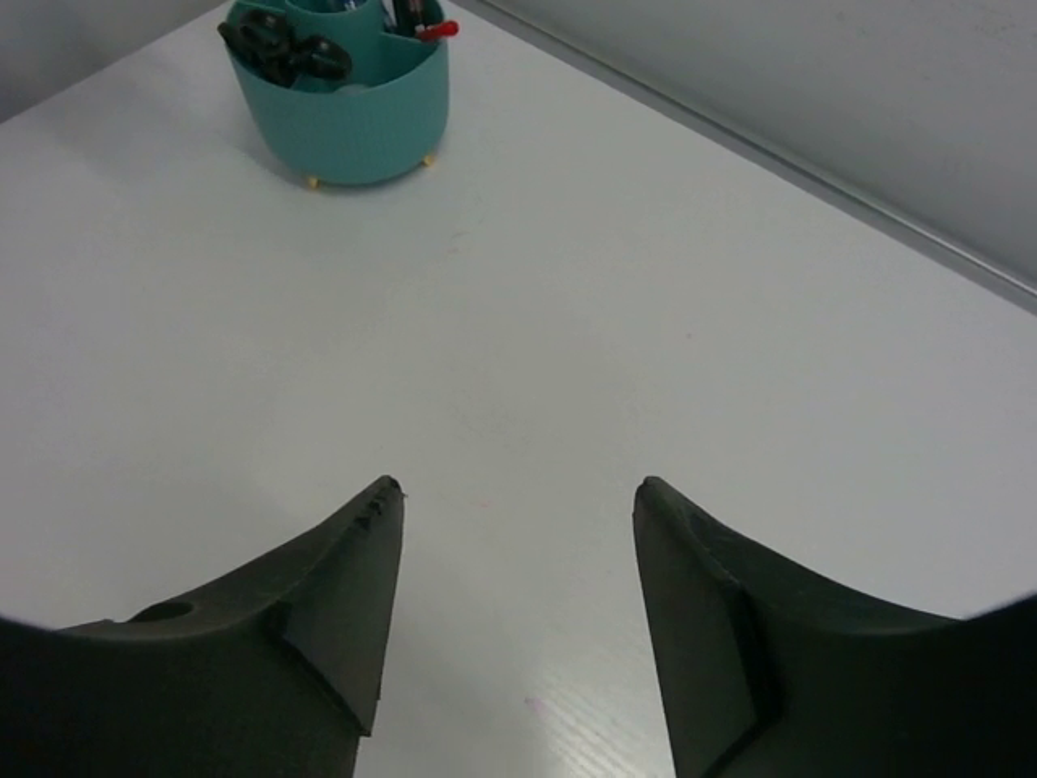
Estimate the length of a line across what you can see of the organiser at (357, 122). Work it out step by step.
Actual span ≈ 13.7 cm
Edge pixels: (243, 94), (448, 94)
Span in pixels = 448 − 243 = 205 px
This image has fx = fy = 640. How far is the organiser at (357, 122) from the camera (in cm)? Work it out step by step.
Distance from the camera = focal length × actual span / span in pixels = 640 × 13.7 / 205 = 42.8 cm
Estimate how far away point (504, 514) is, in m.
0.372
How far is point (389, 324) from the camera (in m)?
0.429
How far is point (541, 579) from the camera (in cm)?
35.6
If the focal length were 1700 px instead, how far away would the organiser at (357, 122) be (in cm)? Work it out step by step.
Distance from the camera = focal length × actual span / span in pixels = 1700 × 13.7 / 205 = 113.6 cm
